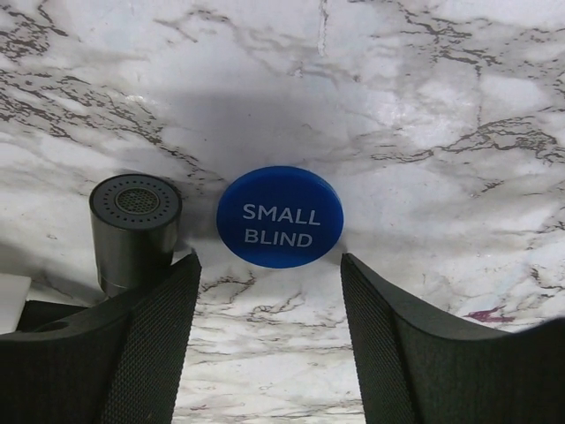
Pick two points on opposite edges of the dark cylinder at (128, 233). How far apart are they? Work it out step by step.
Physical span ~ 2.7 cm
Edge pixels: (92, 237), (178, 228)
Span in the image = sqrt((178 - 92)**2 + (237 - 228)**2) = 86 px
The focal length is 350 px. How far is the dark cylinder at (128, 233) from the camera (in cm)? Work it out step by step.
Distance from the camera = focal length * physical span / span in the image = 350 * 2.7 / 86 = 11.0 cm
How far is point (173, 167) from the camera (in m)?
0.121
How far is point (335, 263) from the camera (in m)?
0.153
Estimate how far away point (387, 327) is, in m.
0.084
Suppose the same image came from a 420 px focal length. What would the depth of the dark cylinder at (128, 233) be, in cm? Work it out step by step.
Distance from the camera = focal length * physical span / span in the image = 420 * 2.7 / 86 = 13.2 cm
